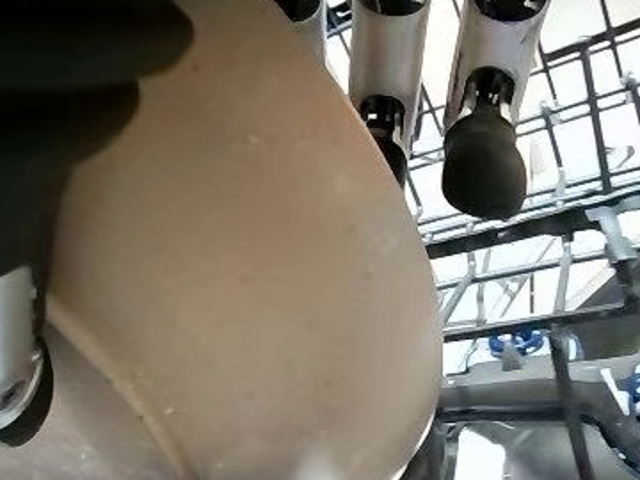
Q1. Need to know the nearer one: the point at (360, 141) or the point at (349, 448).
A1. point at (360, 141)

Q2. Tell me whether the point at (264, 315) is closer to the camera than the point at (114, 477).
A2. Yep.

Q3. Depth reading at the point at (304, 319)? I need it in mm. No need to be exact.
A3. 110

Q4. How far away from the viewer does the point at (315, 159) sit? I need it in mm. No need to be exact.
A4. 85

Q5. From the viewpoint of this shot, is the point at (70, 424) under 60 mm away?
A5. Nope.

